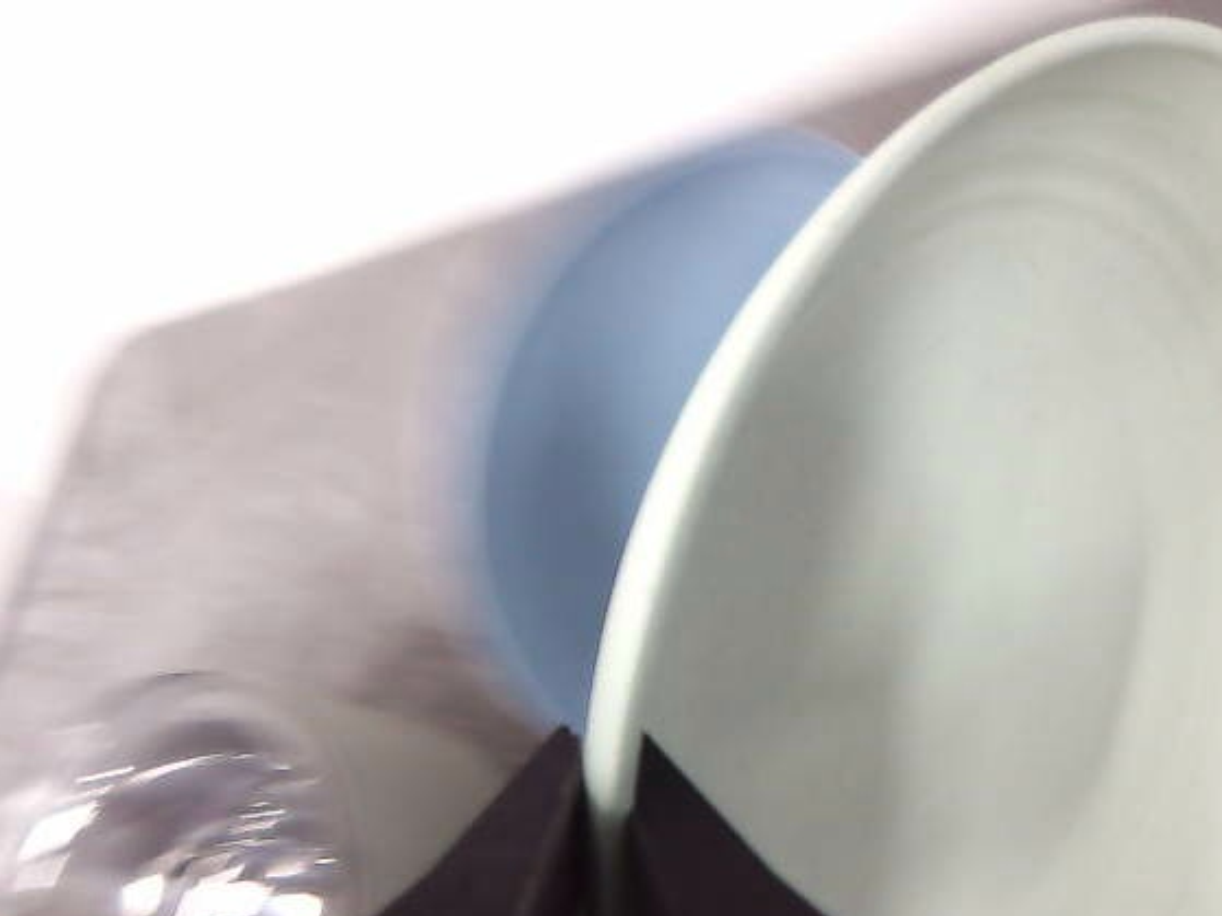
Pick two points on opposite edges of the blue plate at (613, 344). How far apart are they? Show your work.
Physical size ≈ 15.9 cm
Opposite edges: (491, 640), (734, 140)
Apparent size = √((734 − 491)² + (640 − 140)²) = 556 px
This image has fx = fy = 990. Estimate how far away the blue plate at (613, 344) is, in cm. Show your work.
Depth = focal length × physical size / apparent size = 990 × 15.9 / 556 = 28.3 cm
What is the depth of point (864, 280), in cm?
13.6
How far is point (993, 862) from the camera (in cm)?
17.3
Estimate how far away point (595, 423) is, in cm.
30.4
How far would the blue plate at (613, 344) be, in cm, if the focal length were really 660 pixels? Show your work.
Depth = focal length × physical size / apparent size = 660 × 15.9 / 556 = 18.9 cm
